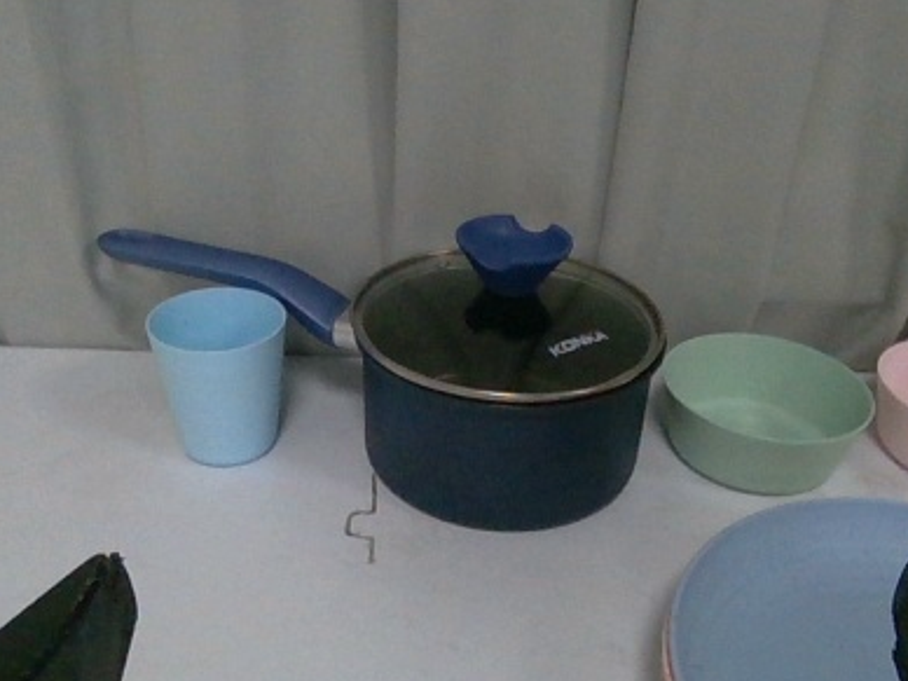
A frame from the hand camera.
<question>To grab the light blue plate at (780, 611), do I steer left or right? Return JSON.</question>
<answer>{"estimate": "right"}</answer>
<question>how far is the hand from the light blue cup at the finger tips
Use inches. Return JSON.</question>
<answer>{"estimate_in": 17}</answer>
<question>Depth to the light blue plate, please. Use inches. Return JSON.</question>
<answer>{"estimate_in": 17}</answer>
